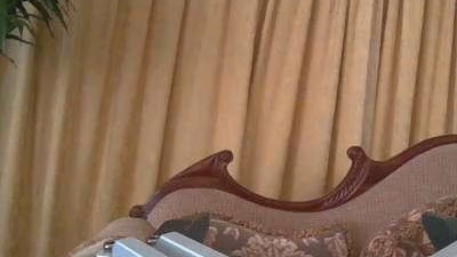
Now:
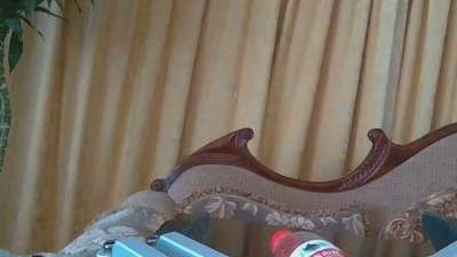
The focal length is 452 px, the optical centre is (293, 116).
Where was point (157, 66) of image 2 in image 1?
[133, 90]
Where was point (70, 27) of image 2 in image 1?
[43, 53]
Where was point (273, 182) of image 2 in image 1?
[254, 203]
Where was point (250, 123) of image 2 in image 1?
[230, 145]
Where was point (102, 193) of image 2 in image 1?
[79, 221]
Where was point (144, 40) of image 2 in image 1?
[120, 64]
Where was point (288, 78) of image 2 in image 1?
[266, 97]
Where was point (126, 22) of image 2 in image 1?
[101, 46]
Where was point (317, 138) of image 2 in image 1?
[297, 157]
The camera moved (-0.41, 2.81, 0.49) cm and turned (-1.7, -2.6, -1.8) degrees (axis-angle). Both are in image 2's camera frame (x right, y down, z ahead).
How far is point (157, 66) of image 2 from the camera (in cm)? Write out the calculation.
In image 1: (133, 90)
Lens distortion: small
Without the rotation = (133, 90) rotated by (1.7, 2.6, 1.8) degrees = (156, 72)
Parallax in y = 72 − 66 = 6 px, too small to triangulate
Estimated depth ≈ 232.9 cm
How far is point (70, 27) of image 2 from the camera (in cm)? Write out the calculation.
In image 1: (43, 53)
Lens distortion: small
Without the rotation = (43, 53) rotated by (1.7, 2.6, 1.8) degrees = (70, 34)
Parallax in y = 34 − 27 = 7 px, too small to triangulate
Estimated depth ≈ 227.4 cm
